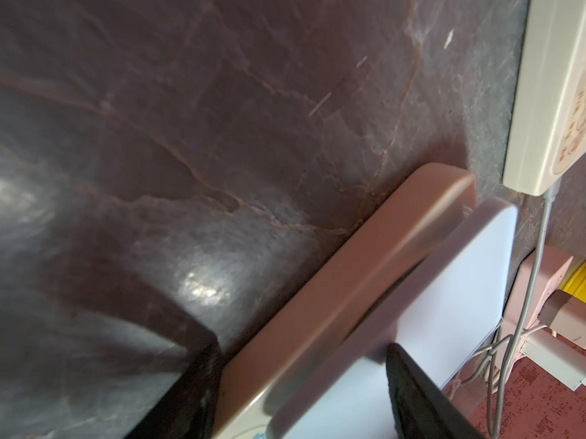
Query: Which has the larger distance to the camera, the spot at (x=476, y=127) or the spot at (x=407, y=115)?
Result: The spot at (x=476, y=127)
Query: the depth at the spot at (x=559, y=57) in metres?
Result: Roughly 0.099 m
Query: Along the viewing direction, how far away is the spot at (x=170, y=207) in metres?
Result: Roughly 0.067 m
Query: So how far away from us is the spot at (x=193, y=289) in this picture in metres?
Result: Roughly 0.081 m
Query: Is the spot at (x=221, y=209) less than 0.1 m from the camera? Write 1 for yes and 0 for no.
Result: 1
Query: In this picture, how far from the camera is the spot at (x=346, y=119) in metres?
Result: Roughly 0.081 m
